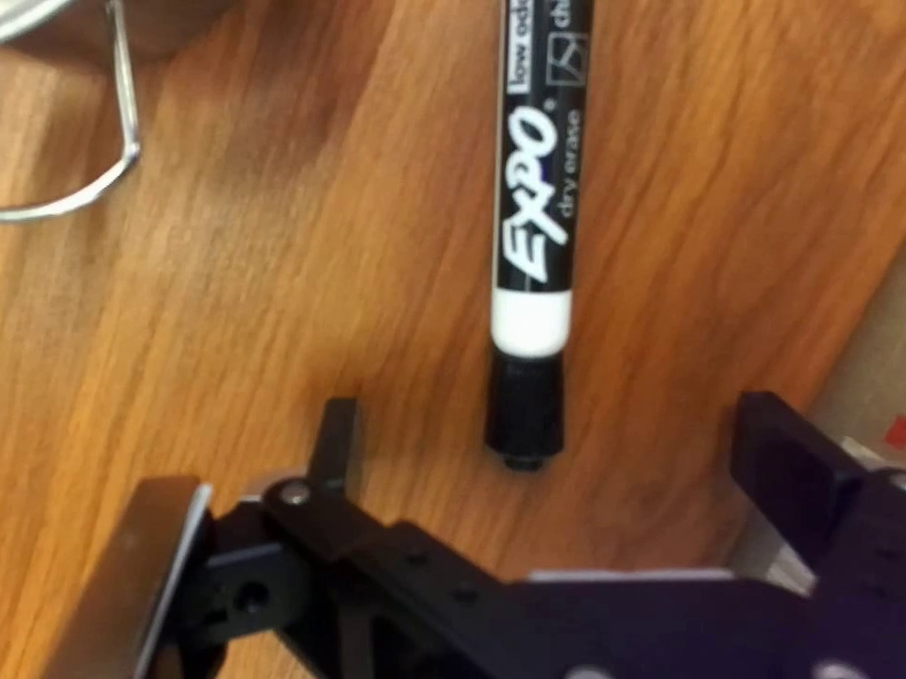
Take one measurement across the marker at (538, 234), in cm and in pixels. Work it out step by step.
Actual size ≈ 1.6 cm
Edges: (495, 232), (574, 236)
Apparent size = √((574 − 495)² + (236 − 232)²) = 79 px
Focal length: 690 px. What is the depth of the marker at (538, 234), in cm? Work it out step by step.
Depth = focal length × actual size ÷ apparent size = 690 × 1.6 ÷ 79 = 14.0 cm
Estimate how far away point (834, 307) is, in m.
0.160
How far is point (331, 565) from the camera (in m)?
0.096
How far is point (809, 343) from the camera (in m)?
0.162
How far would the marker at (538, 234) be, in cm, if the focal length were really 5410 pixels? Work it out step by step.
Depth = focal length × actual size ÷ apparent size = 5410 × 1.6 ÷ 79 = 109.6 cm
